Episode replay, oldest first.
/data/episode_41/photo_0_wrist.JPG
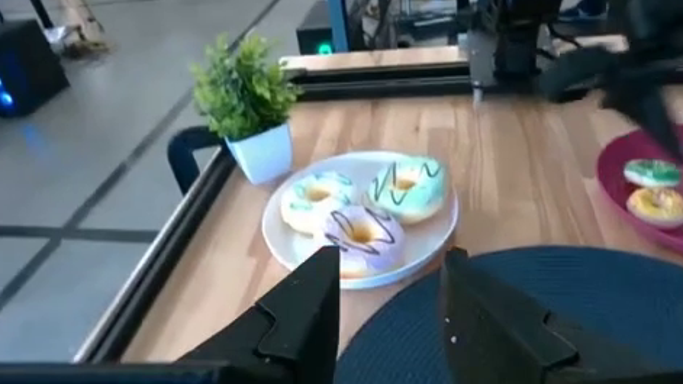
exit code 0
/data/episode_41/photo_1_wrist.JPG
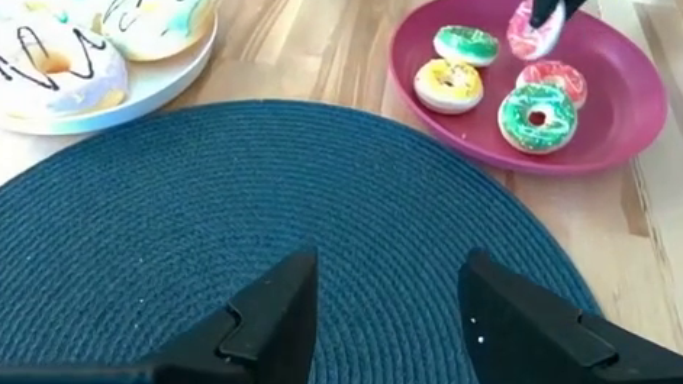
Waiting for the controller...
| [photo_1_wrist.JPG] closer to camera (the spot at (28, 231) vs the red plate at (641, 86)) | The spot at (28, 231) |
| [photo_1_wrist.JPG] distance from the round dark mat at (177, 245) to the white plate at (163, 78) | 139 mm |
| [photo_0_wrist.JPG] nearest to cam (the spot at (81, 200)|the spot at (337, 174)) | The spot at (337, 174) |
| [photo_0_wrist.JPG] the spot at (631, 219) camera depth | 415 mm |
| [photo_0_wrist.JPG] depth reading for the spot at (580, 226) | 442 mm |
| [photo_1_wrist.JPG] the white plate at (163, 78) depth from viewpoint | 343 mm |
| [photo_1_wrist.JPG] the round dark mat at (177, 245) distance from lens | 270 mm |
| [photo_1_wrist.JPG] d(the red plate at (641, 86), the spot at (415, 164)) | 187 mm |
